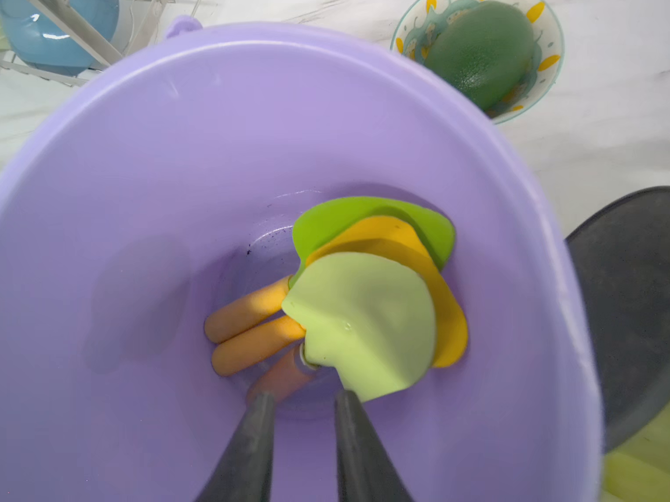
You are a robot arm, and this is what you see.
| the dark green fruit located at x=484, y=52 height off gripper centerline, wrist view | Up by 0.10 metres |
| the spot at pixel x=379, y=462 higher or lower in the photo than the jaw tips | Lower |
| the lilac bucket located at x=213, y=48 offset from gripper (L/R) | Left by 0.03 metres |
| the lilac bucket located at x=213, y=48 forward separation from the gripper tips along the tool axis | 0.06 metres |
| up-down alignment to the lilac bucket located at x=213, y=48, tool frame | Up by 0.10 metres |
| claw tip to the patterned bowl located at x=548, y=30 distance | 0.29 metres |
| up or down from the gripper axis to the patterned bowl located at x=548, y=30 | Up |
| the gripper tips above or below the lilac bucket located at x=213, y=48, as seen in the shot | Below |
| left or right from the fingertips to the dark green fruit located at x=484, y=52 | Right |
